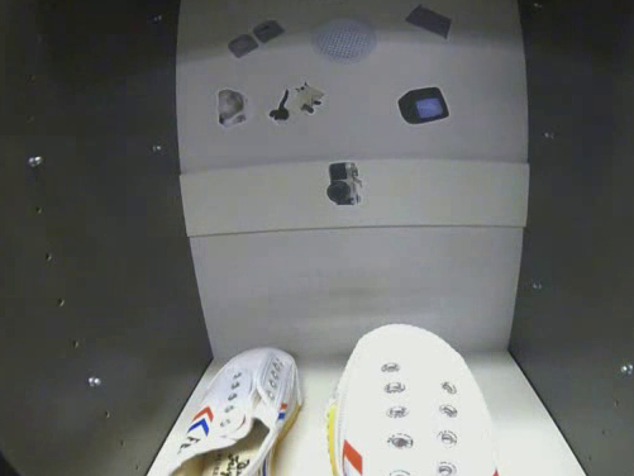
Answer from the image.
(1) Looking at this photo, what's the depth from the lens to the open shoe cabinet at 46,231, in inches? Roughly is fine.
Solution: 8 inches
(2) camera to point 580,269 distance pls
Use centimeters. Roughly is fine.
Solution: 27 centimeters
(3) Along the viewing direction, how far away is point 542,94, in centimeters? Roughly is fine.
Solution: 32 centimeters
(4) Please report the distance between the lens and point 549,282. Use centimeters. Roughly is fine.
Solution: 33 centimeters
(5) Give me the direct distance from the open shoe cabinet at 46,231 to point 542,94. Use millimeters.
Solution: 406 millimeters
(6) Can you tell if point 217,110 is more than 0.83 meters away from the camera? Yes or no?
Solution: no
